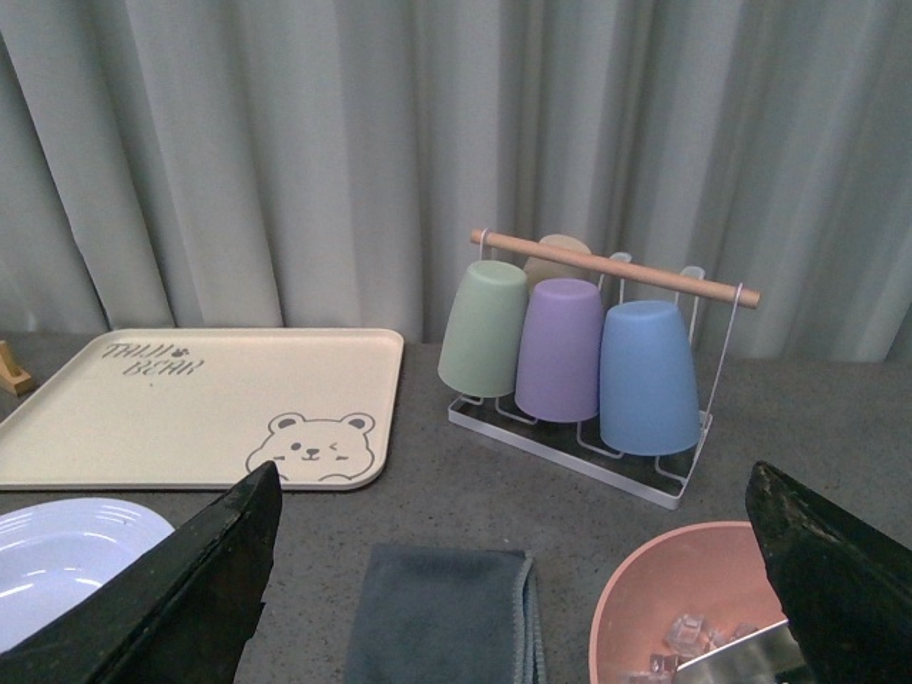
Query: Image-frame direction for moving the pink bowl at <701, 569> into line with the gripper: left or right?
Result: left
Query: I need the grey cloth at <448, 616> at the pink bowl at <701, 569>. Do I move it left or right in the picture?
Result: right
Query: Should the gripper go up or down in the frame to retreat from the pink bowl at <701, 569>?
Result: up
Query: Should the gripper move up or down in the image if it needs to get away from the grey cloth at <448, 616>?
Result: up
